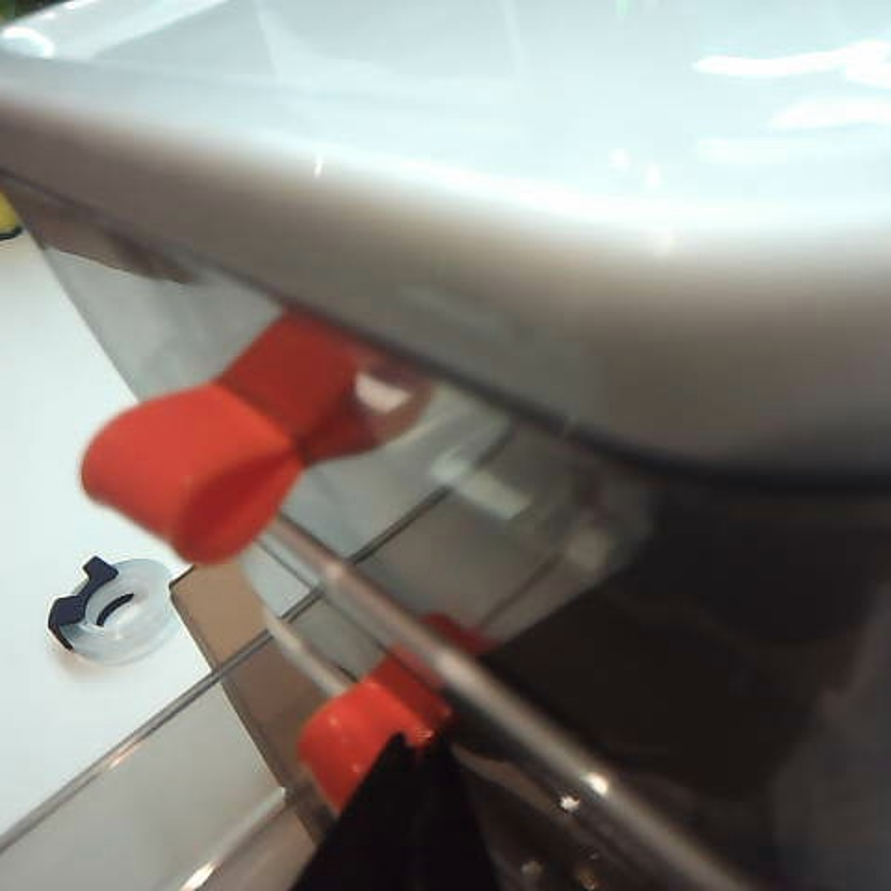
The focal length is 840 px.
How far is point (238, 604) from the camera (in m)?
0.245
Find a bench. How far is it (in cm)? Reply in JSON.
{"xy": [8, 464], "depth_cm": 50.2}
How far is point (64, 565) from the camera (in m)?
0.419
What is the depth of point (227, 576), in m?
0.253
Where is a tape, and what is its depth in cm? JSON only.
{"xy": [117, 609], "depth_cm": 38.2}
